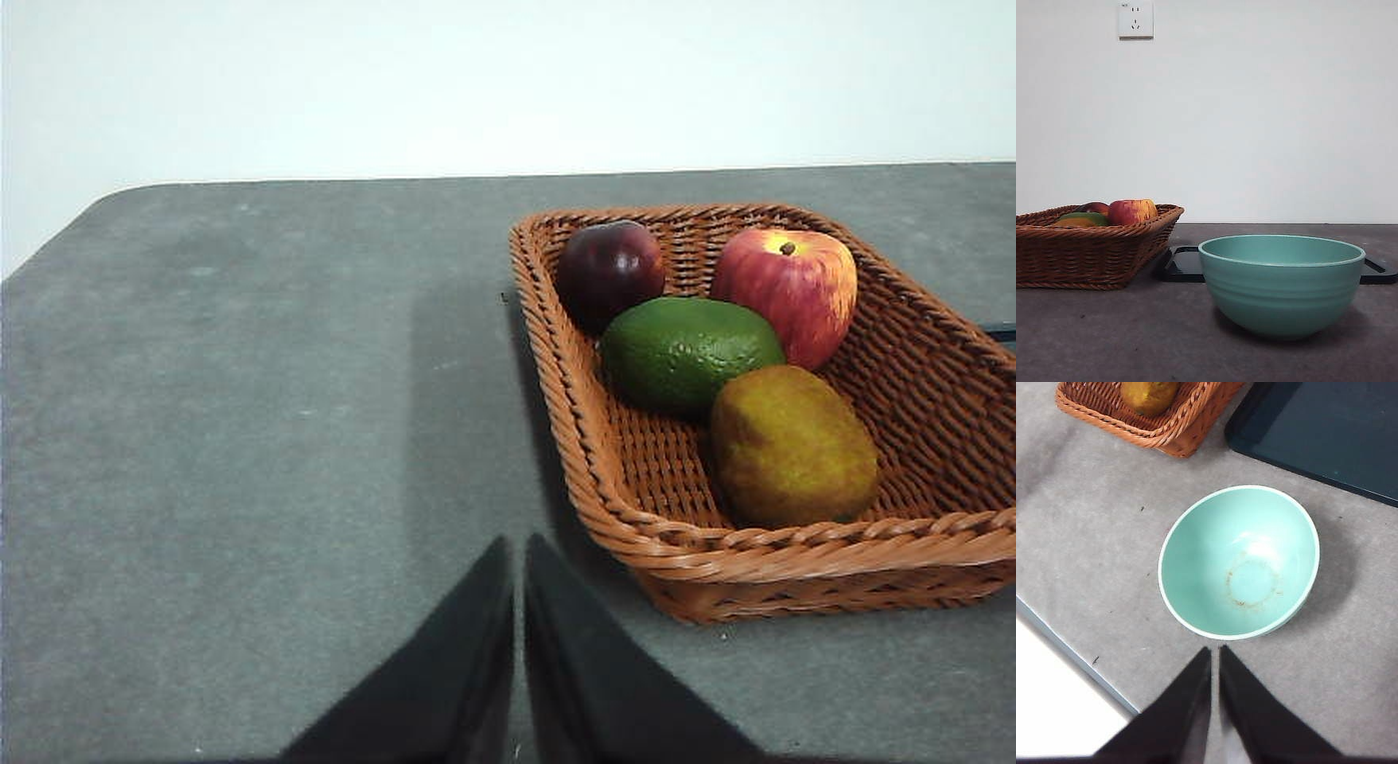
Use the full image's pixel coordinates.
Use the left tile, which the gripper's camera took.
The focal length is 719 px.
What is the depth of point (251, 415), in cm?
36.2
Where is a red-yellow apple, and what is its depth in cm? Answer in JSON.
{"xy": [788, 289], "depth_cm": 34.0}
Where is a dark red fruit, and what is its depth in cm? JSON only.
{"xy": [612, 271], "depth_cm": 38.1}
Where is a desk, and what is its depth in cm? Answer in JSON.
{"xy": [239, 445], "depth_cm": 34.2}
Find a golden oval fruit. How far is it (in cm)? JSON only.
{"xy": [791, 445], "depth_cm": 26.1}
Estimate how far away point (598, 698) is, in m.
0.075
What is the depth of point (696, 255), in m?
0.447
